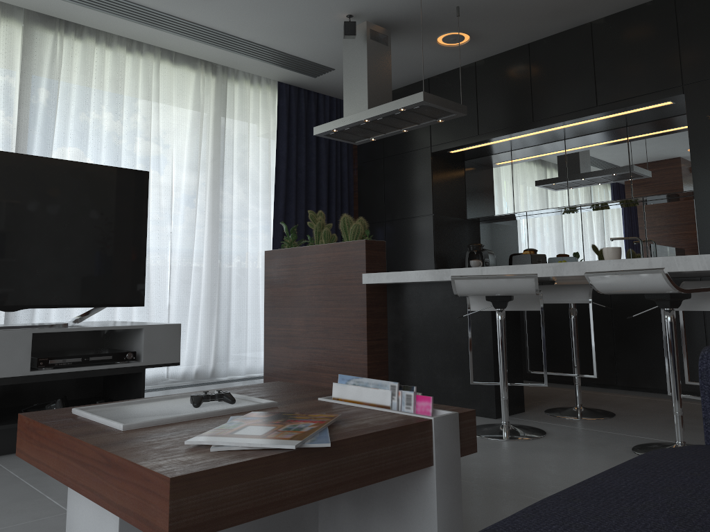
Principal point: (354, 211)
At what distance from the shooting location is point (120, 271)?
120 inches

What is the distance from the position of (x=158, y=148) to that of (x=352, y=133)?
1.50 metres

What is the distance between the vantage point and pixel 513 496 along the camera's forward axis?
1898 mm

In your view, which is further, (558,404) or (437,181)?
(437,181)

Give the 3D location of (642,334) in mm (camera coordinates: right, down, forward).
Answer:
(1837, 786, 3915)

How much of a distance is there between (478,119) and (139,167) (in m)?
2.69

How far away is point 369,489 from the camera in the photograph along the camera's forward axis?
59.1 inches

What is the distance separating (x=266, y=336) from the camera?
4.28m

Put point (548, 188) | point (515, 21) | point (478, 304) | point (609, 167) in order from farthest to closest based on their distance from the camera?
point (548, 188)
point (609, 167)
point (515, 21)
point (478, 304)

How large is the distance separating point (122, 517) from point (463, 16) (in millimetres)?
3902

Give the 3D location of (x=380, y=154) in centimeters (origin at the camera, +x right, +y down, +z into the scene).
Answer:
(24, -53, 578)

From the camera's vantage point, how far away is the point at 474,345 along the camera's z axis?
323 centimetres

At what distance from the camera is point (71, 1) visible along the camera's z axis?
13.0ft

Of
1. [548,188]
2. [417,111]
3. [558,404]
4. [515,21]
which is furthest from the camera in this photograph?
[548,188]

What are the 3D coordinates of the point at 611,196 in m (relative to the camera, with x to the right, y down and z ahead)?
(1.94, -0.11, 4.63)

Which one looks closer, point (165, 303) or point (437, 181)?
point (165, 303)

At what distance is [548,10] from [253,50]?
2.20m

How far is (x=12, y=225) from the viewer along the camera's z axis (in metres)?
2.74

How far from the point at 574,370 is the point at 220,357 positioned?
9.11 ft

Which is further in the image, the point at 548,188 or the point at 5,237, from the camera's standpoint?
the point at 548,188

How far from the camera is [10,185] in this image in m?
2.75

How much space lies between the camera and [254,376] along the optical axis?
16.4 feet

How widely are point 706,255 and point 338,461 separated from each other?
1.76 metres
